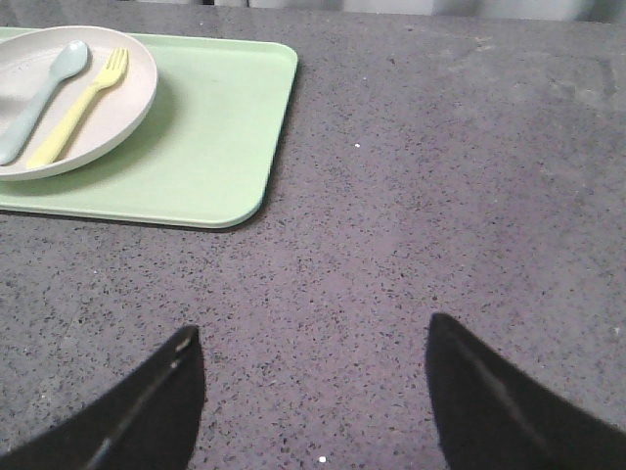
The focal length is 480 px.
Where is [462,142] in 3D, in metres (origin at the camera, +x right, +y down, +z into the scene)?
(0.136, -0.073, 0.433)

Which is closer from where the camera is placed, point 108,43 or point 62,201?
point 62,201

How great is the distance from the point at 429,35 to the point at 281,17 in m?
0.183

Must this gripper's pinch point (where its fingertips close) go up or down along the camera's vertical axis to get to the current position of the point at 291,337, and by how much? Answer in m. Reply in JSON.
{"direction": "down", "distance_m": 0.040}

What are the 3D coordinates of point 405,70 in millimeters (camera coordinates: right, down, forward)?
(102, -163, 515)

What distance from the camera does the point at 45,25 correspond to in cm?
58.9

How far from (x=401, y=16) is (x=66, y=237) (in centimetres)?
46.4

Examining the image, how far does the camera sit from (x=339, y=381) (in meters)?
0.285

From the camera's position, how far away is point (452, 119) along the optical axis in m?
0.456

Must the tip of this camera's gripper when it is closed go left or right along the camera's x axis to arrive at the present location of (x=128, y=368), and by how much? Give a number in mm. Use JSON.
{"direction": "left", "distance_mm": 112}

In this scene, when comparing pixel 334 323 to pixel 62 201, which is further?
pixel 62 201

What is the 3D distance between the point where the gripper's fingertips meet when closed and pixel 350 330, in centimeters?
19.5

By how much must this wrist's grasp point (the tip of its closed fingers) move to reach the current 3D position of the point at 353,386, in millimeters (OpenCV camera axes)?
(22, 63, 166)

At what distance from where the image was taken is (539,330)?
0.307 metres

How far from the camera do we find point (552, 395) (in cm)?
7.9

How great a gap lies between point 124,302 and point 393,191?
218 millimetres

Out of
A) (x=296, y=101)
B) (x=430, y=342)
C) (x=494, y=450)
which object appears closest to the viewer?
(x=494, y=450)

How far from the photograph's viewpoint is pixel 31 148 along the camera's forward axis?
428 millimetres

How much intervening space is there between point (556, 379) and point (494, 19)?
0.465 m

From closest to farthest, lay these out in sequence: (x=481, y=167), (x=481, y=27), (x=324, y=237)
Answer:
(x=324, y=237) → (x=481, y=167) → (x=481, y=27)

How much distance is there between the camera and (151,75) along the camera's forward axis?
46.7 centimetres

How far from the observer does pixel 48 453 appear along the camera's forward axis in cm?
6.6

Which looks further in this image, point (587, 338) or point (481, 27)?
point (481, 27)

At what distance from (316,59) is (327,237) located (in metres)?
0.258

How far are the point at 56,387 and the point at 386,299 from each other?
0.683ft

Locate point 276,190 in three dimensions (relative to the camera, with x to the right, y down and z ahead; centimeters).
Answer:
(-2.8, -2.7, 39.3)

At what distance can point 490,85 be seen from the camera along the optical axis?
49.4 cm
